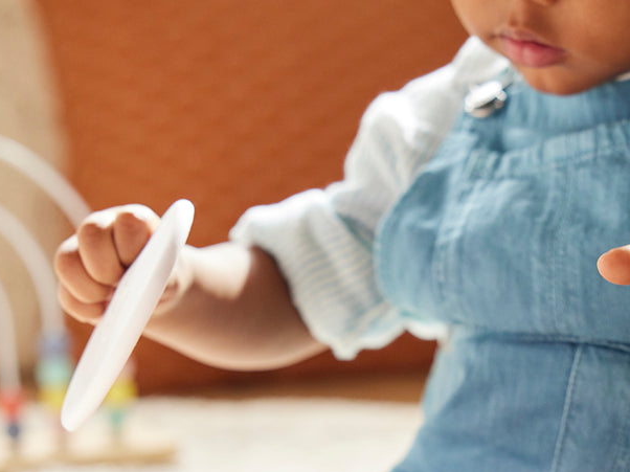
Question: How long is the white disc in baby's hand at its longest point?
Answer: 9.4 cm.

Question: What distance separates the denim overalls from the camera?
Answer: 70.7 cm.

